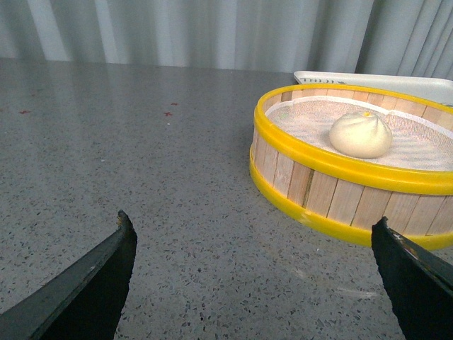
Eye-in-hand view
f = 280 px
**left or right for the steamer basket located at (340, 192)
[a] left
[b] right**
b

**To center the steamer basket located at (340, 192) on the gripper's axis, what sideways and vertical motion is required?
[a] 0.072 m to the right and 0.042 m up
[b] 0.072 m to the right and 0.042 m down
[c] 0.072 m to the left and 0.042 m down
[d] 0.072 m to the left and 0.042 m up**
b

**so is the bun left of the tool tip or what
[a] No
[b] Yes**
a

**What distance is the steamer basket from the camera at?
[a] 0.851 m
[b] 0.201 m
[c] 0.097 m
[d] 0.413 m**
b

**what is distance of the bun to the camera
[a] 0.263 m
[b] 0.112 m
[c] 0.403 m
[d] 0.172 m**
a

